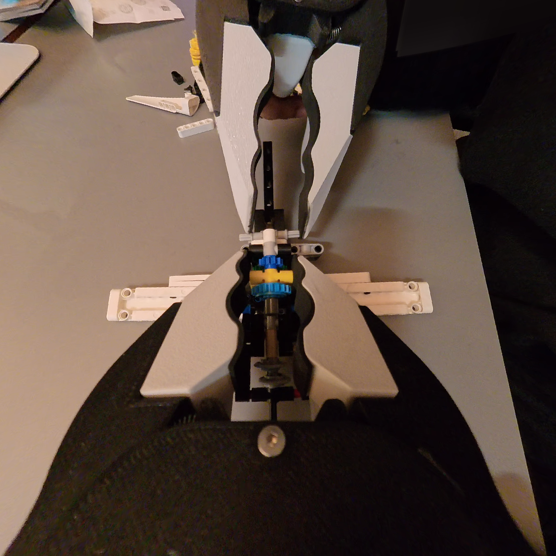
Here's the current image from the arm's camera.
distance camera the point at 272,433 Maybe 0.052 meters.
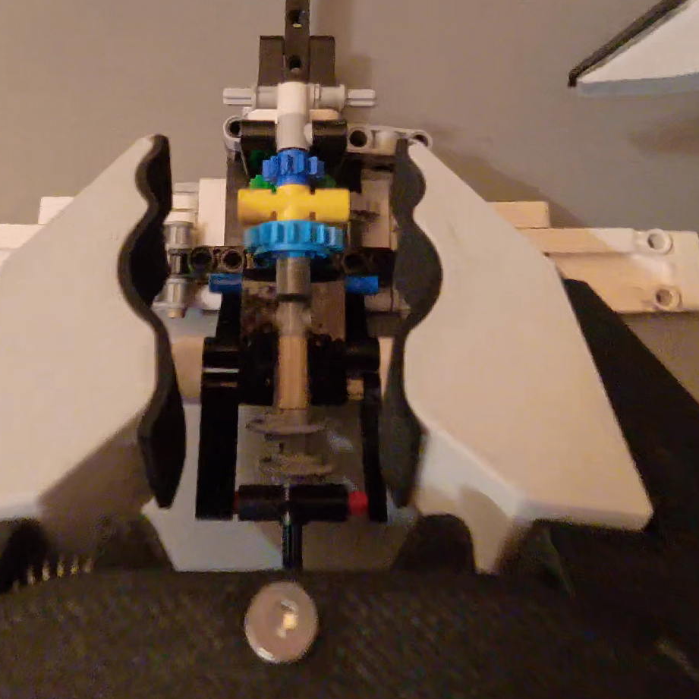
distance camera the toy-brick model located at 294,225 Maybe 0.122 meters.
